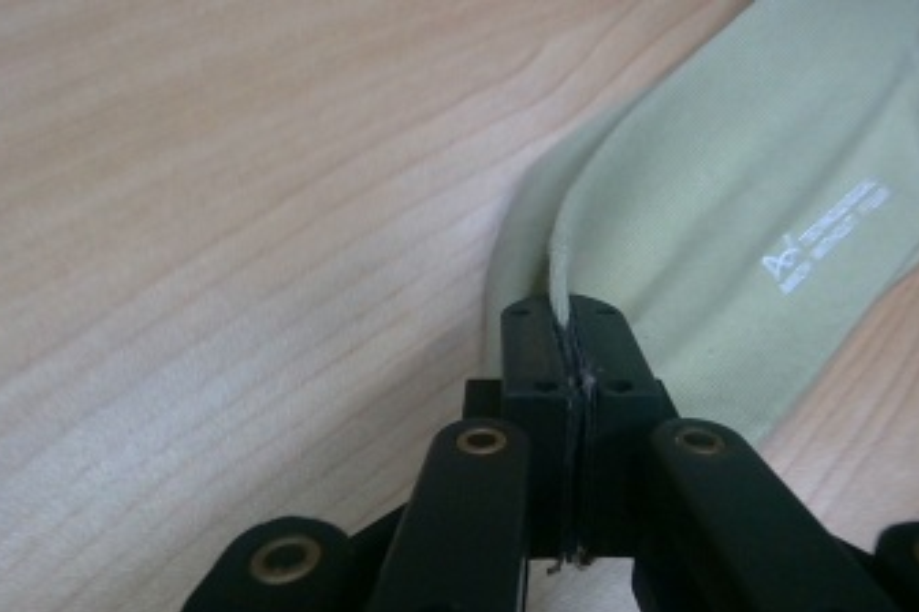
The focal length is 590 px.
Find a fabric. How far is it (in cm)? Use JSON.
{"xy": [737, 209], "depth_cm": 12.5}
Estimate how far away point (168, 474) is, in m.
0.104
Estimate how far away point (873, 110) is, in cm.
15.0
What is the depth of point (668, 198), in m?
0.121
